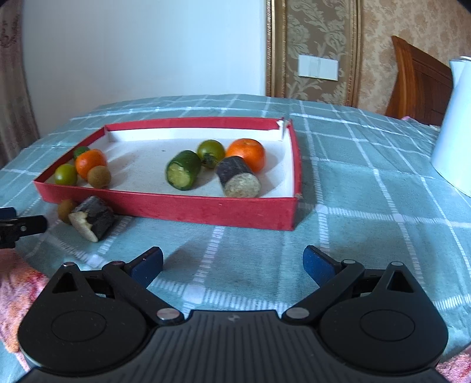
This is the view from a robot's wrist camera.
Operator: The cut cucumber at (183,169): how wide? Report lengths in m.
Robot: 0.033 m
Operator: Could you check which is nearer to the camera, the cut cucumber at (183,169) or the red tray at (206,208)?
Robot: the red tray
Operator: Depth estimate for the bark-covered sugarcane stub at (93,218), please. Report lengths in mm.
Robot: 159 mm
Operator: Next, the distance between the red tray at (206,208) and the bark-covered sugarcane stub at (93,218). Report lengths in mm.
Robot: 99 mm
